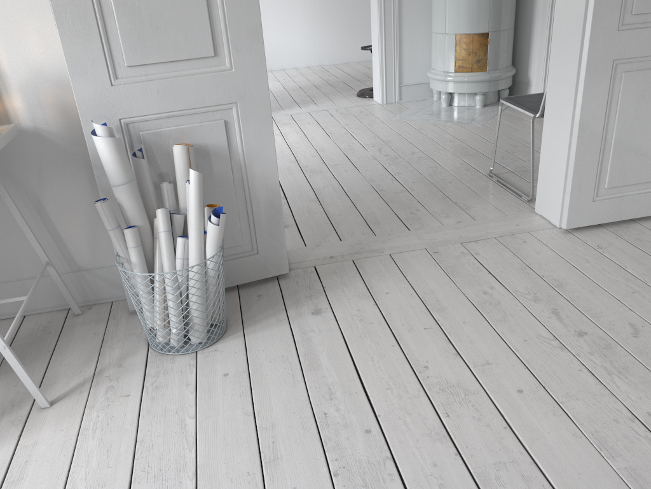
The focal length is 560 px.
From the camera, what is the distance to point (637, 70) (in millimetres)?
2372

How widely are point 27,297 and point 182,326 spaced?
0.53 meters

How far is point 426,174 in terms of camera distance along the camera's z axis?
3509mm

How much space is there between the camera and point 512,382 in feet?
5.72

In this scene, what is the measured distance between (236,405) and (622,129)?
2.00m

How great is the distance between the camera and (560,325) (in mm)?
1998

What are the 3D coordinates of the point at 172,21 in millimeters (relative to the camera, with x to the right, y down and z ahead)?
(-514, -741, 1896)

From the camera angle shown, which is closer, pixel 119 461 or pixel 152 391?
pixel 119 461

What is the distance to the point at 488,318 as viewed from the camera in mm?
2063

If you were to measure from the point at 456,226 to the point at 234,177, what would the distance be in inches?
46.6

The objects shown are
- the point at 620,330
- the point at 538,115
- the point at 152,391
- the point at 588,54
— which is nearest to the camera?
the point at 152,391

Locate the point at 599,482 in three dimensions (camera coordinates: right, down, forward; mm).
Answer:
(678, 594, 1396)

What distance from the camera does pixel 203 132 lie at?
207 cm

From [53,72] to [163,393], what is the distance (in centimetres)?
118

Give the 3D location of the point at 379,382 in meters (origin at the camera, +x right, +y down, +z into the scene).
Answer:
(0.17, 0.44, 1.79)

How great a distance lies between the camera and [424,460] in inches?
59.0

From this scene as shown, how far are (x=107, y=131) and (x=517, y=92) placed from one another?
4.30 m

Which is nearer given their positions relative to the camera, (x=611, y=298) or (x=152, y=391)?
(x=152, y=391)

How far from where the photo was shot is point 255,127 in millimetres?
2135

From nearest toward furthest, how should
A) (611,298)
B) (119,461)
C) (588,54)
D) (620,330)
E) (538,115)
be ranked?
1. (119,461)
2. (620,330)
3. (611,298)
4. (588,54)
5. (538,115)

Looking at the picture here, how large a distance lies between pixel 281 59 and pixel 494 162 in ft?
15.9

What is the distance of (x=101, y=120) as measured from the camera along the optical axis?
6.34 feet

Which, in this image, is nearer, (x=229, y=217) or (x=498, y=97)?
(x=229, y=217)
